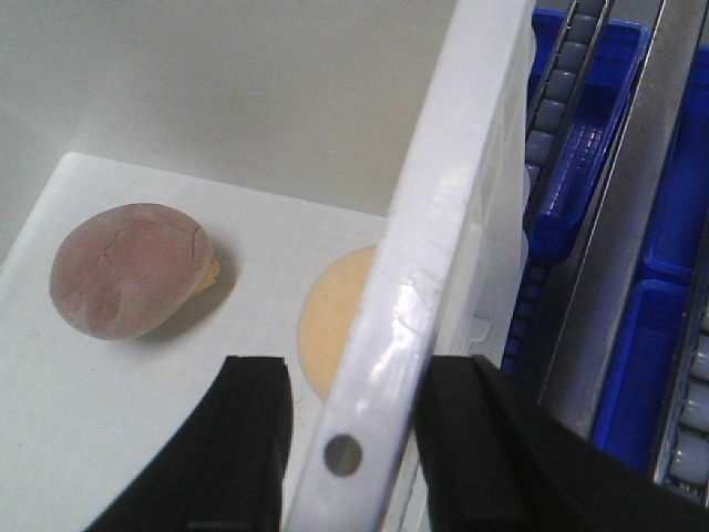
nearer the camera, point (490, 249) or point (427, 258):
point (427, 258)
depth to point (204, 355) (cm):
35.1
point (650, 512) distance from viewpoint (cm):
6.5
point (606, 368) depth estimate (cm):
34.9
